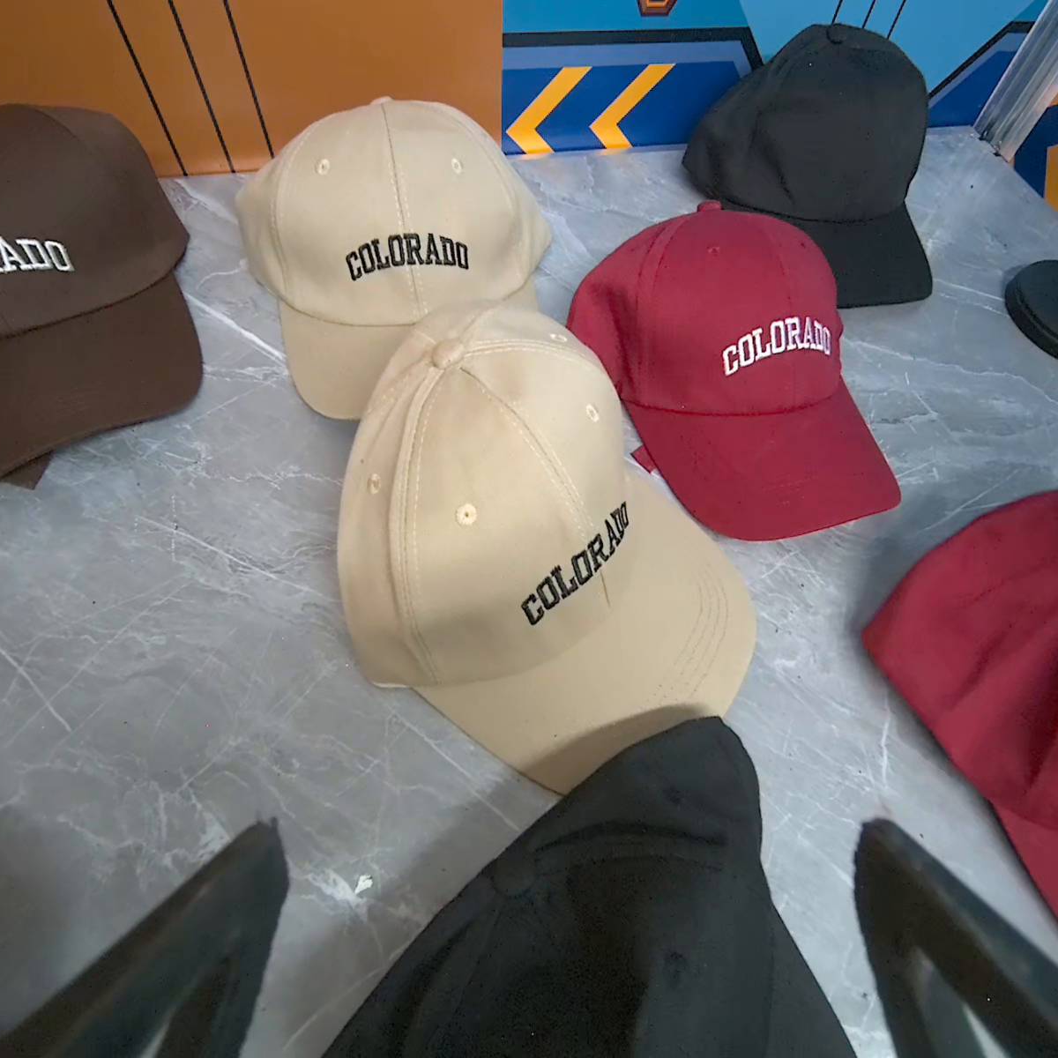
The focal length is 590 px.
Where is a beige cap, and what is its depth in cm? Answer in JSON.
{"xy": [390, 218], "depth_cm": 36.6}
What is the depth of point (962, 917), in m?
0.075
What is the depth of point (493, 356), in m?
0.282
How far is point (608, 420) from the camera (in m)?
0.298
